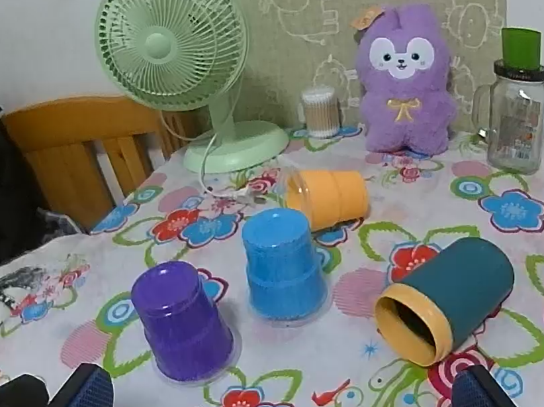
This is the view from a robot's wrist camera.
Query: Working leftmost-first in the camera view, which should be grasped before the other, the green fan or the blue cup at (x=284, y=265)?
Result: the green fan
Query: With only a small cloth at hand, which would be easier to cover completely, the purple plush toy or the purple cup at (x=187, y=323)?
Result: the purple cup
Query: Suppose the green fan got nudged directly away from the blue cup at (x=284, y=265). Would it move to the left or right in the image?
Result: left
Query: If paper is unrolled rightward across the image from beyond both, which of the green lid or the purple plush toy vanishes under it first?
Result: the purple plush toy
Query: Answer true or false: the orange cup at (x=329, y=198) would be the longer one if set beside the purple plush toy.
Result: false
Query: With y measured downward from the top of the image, whose center has the higher y number, the purple cup at (x=187, y=323) or the orange cup at (x=329, y=198)?
Result: the purple cup
